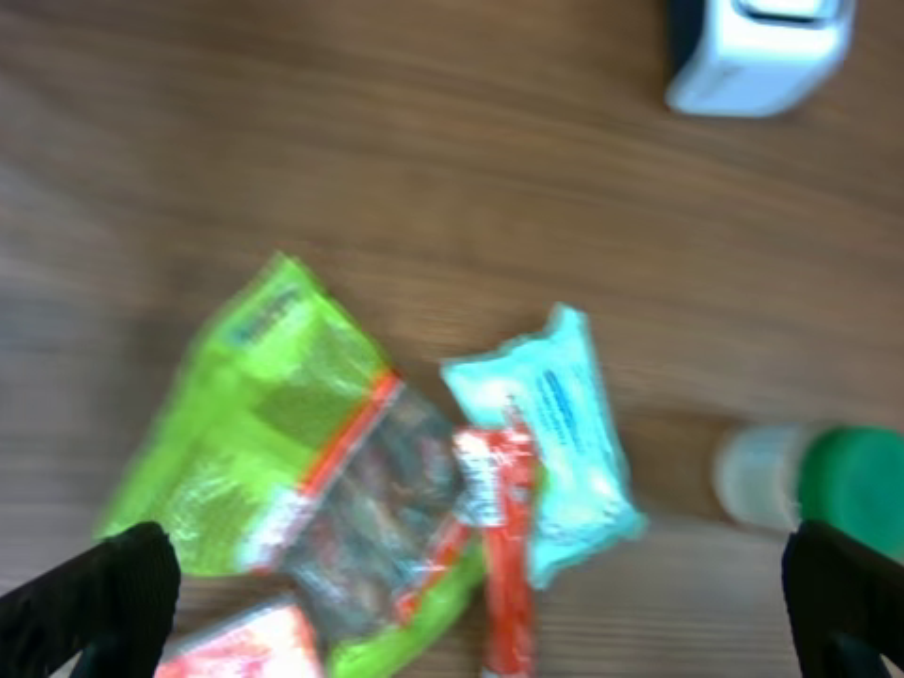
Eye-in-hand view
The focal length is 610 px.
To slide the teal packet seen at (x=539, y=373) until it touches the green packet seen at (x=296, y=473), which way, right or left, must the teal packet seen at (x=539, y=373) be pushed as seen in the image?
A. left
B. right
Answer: A
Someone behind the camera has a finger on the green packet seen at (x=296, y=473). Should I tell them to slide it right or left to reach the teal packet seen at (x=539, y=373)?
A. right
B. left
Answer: A
